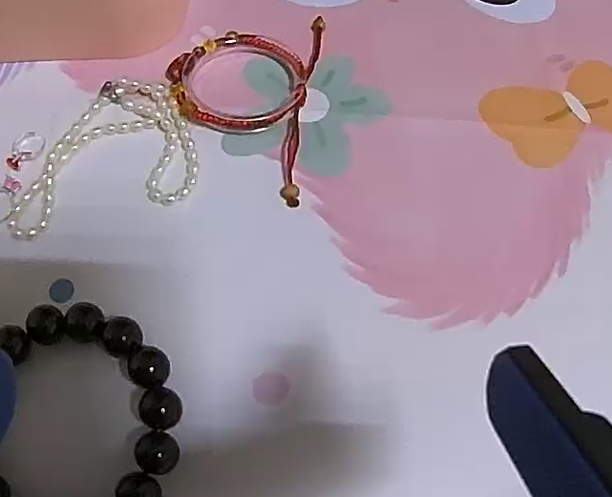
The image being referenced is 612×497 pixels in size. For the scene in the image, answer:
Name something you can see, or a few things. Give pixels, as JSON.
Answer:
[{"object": "black round-bead bracelet", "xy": [93, 427]}]

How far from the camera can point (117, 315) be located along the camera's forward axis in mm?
215

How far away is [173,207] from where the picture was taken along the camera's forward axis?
23.8 cm

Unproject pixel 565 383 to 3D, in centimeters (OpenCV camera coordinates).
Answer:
(10.1, 5.4, 20.8)

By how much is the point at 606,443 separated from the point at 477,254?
0.16 m

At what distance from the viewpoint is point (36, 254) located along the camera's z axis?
22.5 centimetres

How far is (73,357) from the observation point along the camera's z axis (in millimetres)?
207

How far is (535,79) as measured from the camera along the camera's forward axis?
11.02 inches

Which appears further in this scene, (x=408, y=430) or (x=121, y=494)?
(x=408, y=430)

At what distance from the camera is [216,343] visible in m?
0.21

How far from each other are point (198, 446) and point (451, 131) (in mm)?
175

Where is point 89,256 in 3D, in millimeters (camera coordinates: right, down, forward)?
(-88, 4, 226)

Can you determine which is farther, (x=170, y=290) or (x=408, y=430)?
(x=170, y=290)

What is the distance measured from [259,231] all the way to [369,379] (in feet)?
0.24

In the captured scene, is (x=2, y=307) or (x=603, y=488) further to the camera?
(x=2, y=307)

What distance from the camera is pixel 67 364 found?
0.674 feet

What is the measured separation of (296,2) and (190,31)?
61 mm

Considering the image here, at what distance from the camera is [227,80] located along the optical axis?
271 mm
